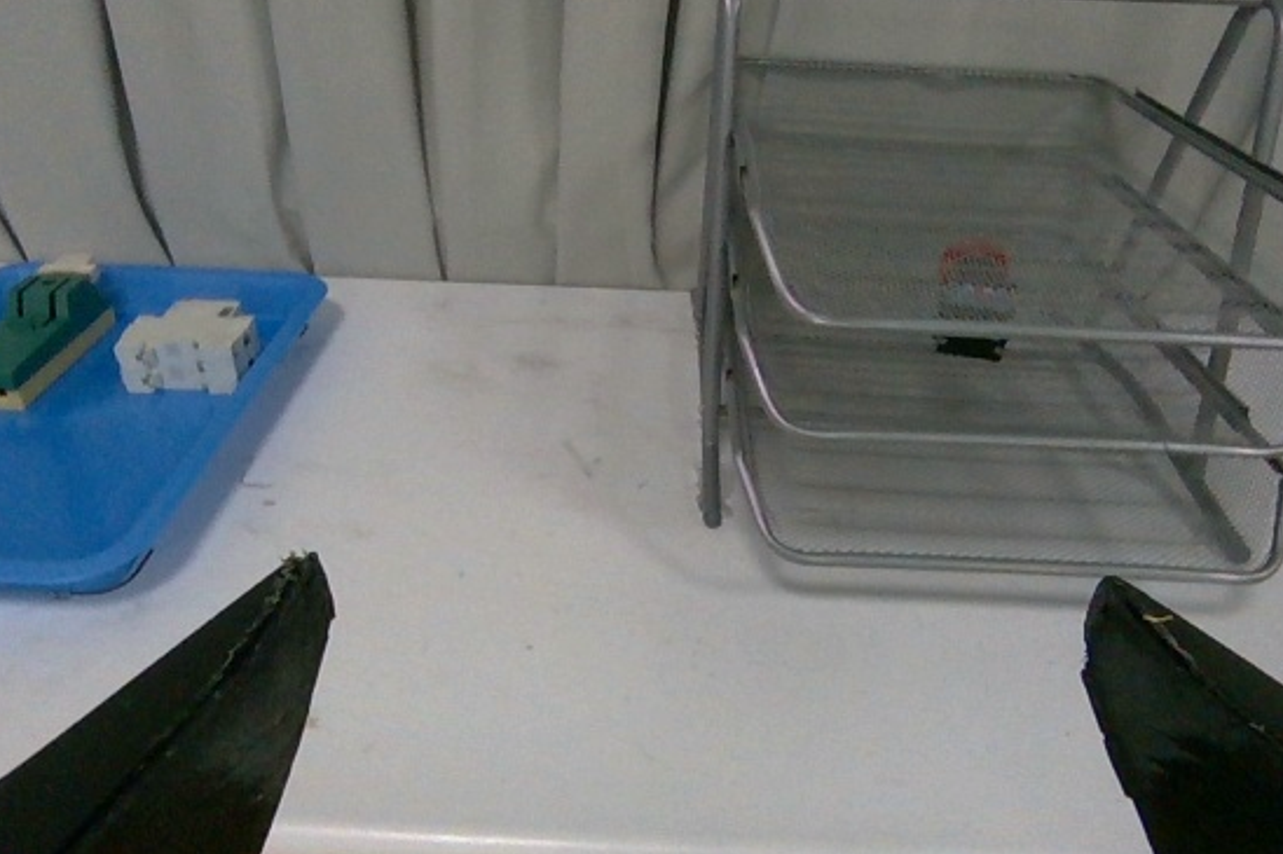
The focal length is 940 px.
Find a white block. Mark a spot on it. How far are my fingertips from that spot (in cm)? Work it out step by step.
Where the fingertips would meet: at (690, 568), depth: about 10.2 cm
White block: at (183, 349), depth: about 58.3 cm
Forward = object depth - fingertip depth = 58.3 - 10.2 = 48.1 cm
Right of the fingertips: about -27.5 cm
Down from the fingertips: about -3.5 cm
Total distance = sqrt(forward^2 + right^2 + down^2) = sqrt(48.1^2 + (-27.5)^2 + (-3.5)^2) = 55.5 cm
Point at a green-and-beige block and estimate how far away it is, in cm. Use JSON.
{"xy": [24, 331], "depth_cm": 60.4}
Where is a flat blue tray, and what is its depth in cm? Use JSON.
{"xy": [24, 476], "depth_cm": 52.3}
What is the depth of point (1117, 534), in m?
0.502
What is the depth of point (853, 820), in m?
0.357
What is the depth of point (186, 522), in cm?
49.3
